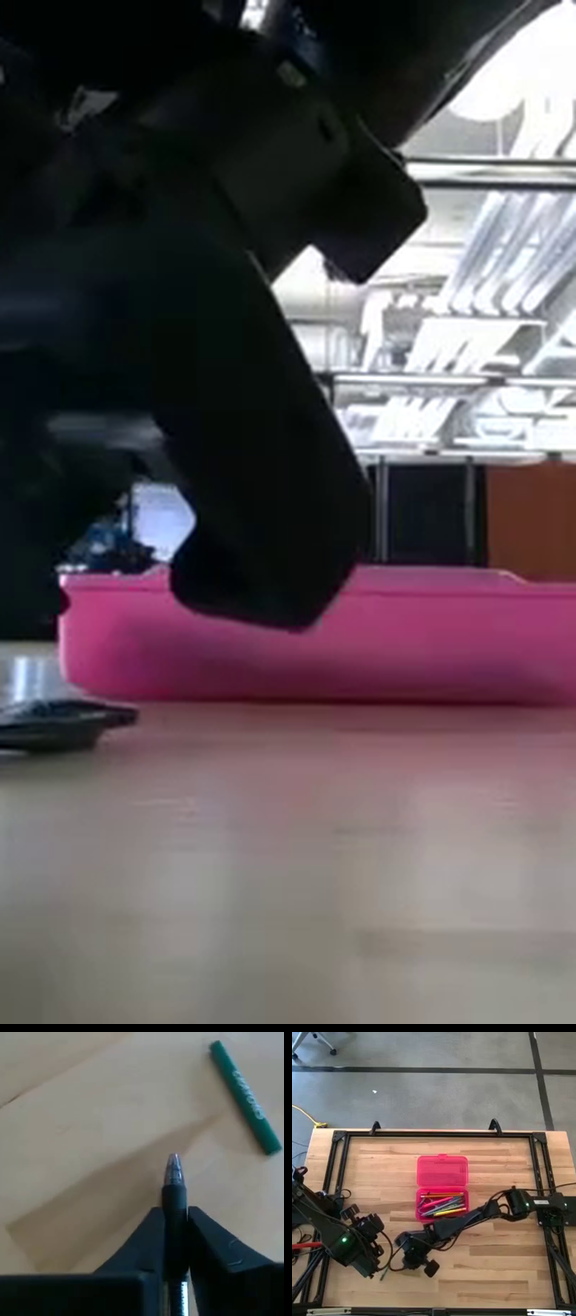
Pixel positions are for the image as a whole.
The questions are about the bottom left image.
1. The gripper should point straight at the green crayon near [245, 1097]. How far must it move in each in-plane direction?
Options: right 1 inch / up 2 inches | left 1 inch / down 2 inches | left 1 inch / up 2 inches | right 1 inch / down 2 inches
right 1 inch / up 2 inches
2. Going by the picture from the wrist, should the gripper shift up or shift down to point at the black pen near [174, 1193]?
Options: up | down
up
3. camera to the black pen near [174, 1193] distance pls
Options: 7 inches | 15 inches | 3 inches | 32 inches
3 inches
